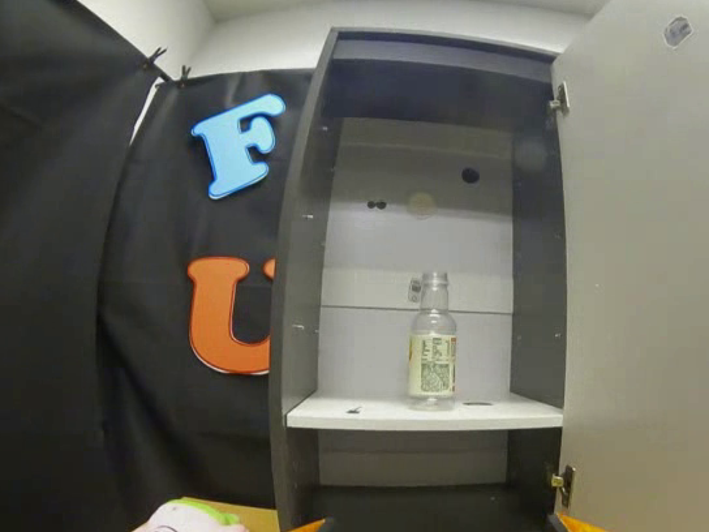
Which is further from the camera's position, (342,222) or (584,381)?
(342,222)

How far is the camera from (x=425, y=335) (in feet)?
1.659

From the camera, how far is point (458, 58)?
21.75 inches

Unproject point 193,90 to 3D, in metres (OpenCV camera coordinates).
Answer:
(-0.503, -0.601, 1.080)

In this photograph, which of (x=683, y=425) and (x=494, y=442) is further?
(x=494, y=442)

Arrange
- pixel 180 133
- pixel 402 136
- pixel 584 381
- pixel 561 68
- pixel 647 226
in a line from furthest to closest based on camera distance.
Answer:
pixel 180 133 > pixel 402 136 > pixel 561 68 > pixel 584 381 > pixel 647 226

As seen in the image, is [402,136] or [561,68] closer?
[561,68]

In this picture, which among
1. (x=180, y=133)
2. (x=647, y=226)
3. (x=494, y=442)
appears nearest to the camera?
(x=647, y=226)

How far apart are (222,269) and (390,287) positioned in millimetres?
441

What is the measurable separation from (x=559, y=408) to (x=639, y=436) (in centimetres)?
18.1

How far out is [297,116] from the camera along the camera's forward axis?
1.050 meters

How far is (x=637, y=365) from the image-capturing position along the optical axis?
29.5 cm

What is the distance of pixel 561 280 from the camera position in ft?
1.623

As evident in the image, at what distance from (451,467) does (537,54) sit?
2.613 ft

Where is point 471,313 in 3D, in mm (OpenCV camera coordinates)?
(202, 92, 700)

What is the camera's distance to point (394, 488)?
612 millimetres

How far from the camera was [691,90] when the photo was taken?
24.1 centimetres

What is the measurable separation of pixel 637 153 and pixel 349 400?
1.713 feet

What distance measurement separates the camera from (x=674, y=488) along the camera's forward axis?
0.205 metres

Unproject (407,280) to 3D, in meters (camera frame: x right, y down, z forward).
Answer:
(0.091, 0.029, 0.718)

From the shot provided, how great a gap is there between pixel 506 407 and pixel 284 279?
33.8cm

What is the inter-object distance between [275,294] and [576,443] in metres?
0.387

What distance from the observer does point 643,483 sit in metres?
0.244
